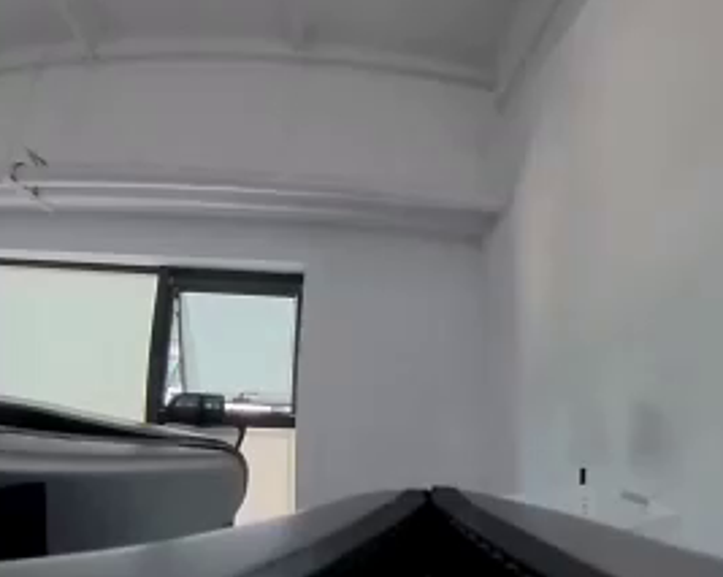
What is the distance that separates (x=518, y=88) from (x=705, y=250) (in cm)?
155.4

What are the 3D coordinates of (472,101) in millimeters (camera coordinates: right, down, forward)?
(693, -1232, 2467)

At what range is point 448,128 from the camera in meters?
2.41

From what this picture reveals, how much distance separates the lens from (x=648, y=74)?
2.947 feet

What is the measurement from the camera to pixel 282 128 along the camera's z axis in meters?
2.35

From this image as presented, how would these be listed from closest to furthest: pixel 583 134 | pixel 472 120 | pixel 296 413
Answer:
1. pixel 583 134
2. pixel 296 413
3. pixel 472 120

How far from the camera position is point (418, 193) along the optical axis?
1.91 metres

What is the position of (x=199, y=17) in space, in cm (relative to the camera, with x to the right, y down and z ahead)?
(-108.3, -169.5, 231.8)

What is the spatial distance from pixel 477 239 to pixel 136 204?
1.96 m

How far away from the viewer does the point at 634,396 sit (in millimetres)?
947

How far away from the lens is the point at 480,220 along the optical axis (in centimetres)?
213.7

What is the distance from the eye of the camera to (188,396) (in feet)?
7.54

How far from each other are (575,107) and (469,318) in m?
1.31

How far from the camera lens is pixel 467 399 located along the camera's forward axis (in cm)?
219.8

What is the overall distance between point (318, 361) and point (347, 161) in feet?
3.75

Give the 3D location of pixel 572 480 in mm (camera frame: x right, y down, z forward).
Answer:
(718, 682, 1222)

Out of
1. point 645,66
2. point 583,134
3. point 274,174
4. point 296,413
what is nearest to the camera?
point 645,66

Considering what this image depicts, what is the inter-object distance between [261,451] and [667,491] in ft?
6.81

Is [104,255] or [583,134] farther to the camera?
[104,255]

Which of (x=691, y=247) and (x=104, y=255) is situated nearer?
(x=691, y=247)

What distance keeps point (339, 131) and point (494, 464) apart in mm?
2077

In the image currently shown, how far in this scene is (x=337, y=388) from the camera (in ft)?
7.23
